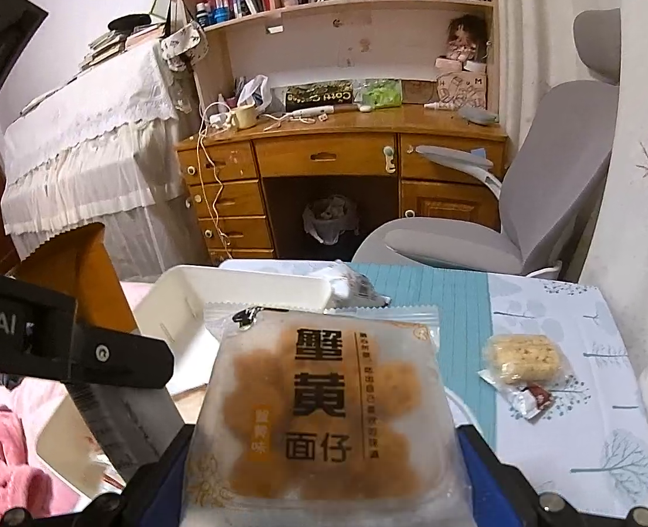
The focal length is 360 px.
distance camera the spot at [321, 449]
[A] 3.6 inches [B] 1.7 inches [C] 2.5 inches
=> [A]
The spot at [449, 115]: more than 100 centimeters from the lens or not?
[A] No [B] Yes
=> [B]
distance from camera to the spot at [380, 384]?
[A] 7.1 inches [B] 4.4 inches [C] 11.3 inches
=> [B]
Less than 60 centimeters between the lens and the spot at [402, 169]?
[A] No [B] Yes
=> [A]
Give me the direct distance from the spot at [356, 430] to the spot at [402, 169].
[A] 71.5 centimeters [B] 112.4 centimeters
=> [B]
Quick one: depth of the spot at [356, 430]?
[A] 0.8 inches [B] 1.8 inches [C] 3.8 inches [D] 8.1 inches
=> [C]
